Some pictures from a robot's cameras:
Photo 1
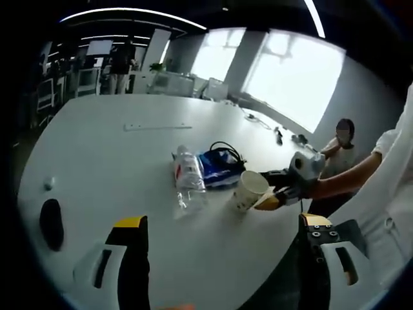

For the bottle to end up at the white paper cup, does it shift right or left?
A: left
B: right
B: right
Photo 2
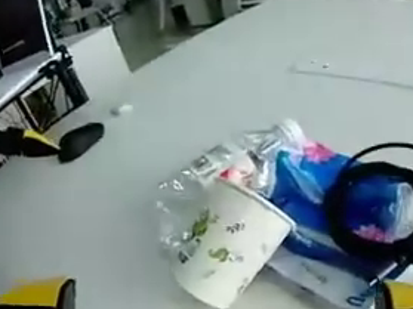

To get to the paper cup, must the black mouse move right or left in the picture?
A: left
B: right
B: right
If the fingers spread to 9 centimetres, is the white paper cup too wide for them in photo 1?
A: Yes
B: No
B: No
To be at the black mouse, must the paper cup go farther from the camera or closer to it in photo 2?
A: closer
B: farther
B: farther
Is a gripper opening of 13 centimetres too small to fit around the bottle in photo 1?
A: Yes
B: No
B: No
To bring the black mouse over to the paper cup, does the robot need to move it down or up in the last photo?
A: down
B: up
A: down
